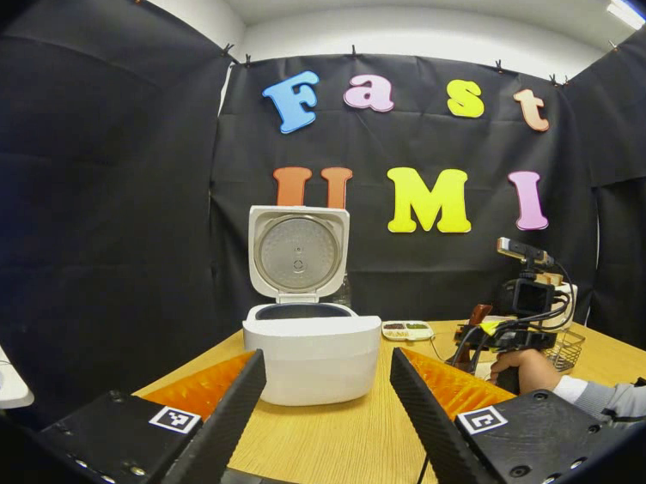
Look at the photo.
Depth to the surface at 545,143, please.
80.9 cm
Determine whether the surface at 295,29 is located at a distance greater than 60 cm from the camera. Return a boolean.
true
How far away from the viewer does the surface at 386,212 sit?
98.6 cm
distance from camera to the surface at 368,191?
99.7 cm
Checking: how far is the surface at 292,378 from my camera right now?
35.9 cm
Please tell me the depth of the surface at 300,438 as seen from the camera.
29.5 cm
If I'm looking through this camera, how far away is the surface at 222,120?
102.4 cm
